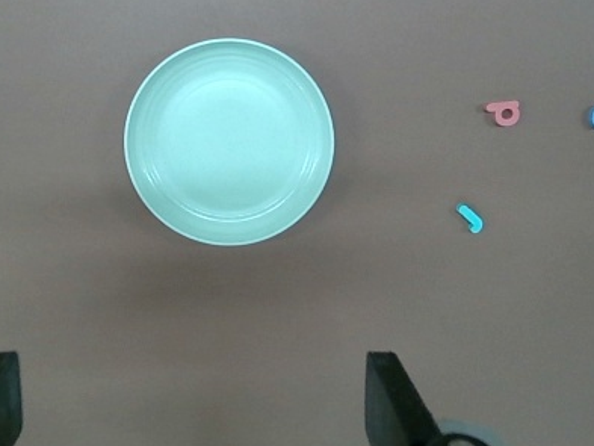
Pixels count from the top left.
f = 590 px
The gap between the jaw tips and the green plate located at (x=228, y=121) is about 41.5 centimeters.
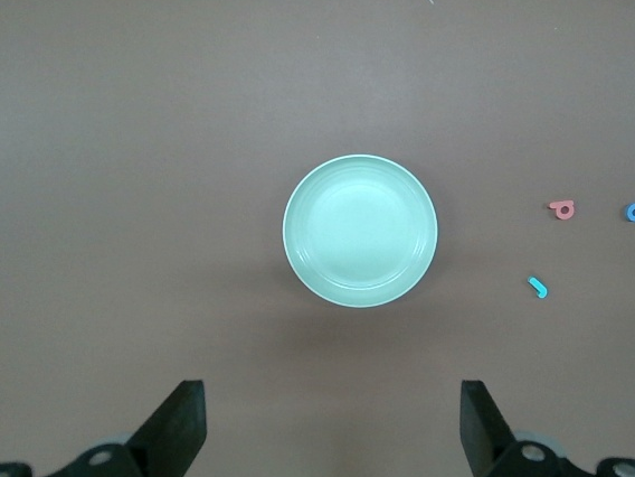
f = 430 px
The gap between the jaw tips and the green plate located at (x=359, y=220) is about 41.5 centimeters.
